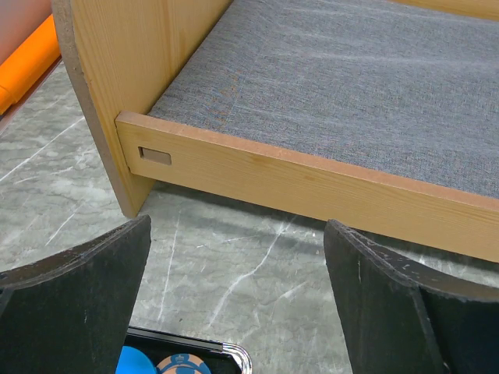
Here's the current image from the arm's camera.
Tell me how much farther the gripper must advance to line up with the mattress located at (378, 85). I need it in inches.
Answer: About 6.6 in.
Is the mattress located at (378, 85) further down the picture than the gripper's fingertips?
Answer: No.
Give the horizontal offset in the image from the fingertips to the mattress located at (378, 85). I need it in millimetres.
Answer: Estimate: 122 mm to the right.
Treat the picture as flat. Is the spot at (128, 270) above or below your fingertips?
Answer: The spot at (128, 270) appears below the fingertips in the picture.
